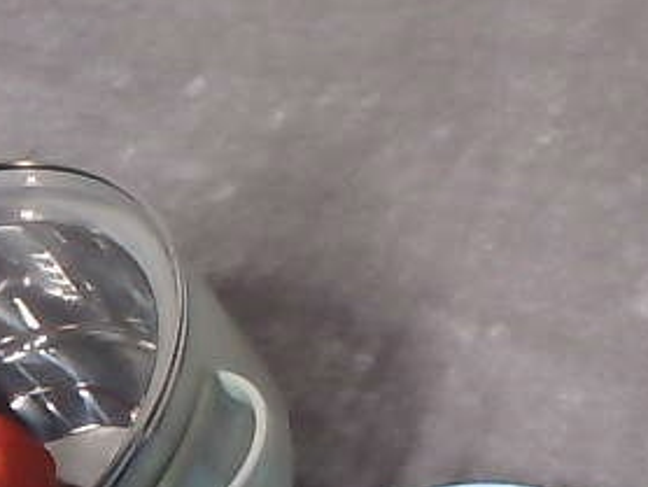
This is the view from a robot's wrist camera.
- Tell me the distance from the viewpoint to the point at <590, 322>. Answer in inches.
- Roughly 19.6 inches.
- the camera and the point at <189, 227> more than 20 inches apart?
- Yes.
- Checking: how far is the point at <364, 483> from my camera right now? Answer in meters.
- Roughly 0.477 meters.
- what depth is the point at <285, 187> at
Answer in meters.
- Roughly 0.636 meters.
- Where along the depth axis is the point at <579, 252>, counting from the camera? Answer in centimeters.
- Roughly 53.1 centimeters.
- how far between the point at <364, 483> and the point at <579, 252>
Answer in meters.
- Roughly 0.164 meters.
